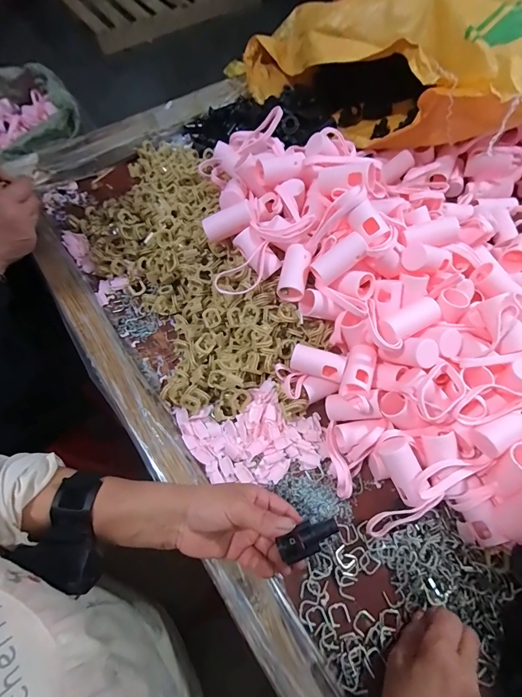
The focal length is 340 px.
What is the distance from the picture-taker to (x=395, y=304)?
15.15 inches

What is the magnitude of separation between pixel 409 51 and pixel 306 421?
1.702ft

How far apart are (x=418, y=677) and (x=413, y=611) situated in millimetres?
71

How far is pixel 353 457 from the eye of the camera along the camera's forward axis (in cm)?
37.5

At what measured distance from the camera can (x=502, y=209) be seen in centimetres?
52.7

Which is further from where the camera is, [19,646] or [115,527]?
[115,527]

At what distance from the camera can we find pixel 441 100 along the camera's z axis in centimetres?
46.2

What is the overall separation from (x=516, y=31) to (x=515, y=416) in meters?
0.562

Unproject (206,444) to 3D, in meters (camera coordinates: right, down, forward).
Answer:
(-0.063, 0.110, 0.394)

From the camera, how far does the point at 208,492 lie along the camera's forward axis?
30.6cm

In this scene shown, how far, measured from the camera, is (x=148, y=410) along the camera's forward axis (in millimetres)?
408

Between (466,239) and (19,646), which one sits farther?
(466,239)

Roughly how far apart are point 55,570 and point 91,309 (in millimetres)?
309

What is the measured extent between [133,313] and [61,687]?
1.248 feet

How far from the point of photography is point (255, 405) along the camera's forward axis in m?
0.410

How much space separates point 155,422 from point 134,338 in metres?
0.128

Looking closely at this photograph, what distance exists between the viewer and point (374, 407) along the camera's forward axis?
37.2 centimetres

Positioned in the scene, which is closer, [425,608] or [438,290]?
[425,608]

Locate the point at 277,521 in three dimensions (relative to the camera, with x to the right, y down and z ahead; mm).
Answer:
(14, 146, 288)

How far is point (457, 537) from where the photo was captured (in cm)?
35.2

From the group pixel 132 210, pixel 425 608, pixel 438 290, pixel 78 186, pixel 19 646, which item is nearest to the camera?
pixel 19 646

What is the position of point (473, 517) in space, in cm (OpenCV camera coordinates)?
(21.5, 17.1, 34.6)

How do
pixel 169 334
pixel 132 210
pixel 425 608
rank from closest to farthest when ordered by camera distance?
1. pixel 425 608
2. pixel 169 334
3. pixel 132 210
